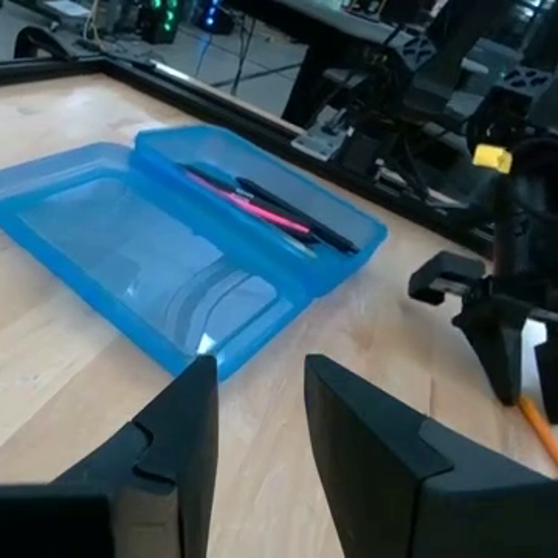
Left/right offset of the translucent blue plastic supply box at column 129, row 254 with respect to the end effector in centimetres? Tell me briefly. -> Roughly 6.7 cm to the left.
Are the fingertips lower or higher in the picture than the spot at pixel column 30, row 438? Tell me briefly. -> In the picture, the fingertips appear higher than the spot at pixel column 30, row 438.
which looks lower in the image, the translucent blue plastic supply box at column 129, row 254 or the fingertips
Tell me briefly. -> In the image, the fingertips appear lower than the translucent blue plastic supply box at column 129, row 254.
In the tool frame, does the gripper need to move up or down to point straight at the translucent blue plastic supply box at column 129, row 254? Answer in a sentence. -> It's down in the gripper's frame.
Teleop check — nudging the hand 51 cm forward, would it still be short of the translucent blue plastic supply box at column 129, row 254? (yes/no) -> no
